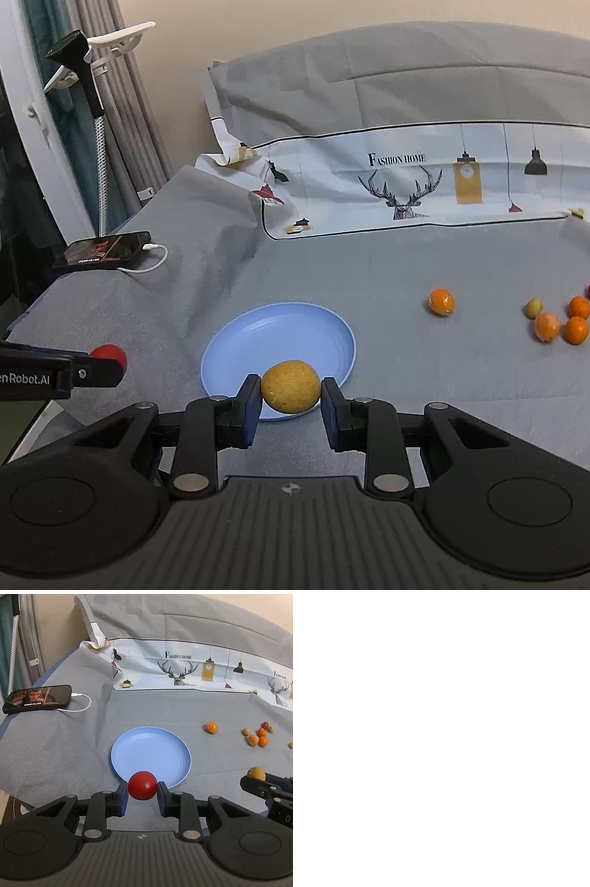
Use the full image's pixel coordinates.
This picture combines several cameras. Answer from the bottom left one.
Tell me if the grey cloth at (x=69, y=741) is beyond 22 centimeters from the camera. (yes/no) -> Yes
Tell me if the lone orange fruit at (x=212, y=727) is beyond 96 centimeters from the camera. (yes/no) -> No
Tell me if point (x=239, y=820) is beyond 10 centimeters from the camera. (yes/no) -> No
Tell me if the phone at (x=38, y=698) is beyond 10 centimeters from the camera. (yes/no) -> Yes
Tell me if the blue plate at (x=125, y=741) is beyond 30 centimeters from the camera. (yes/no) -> Yes
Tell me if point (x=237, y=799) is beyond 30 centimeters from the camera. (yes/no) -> Yes
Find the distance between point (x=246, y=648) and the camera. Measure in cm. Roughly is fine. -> 63 centimeters
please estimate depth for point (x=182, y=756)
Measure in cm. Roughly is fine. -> 44 centimeters
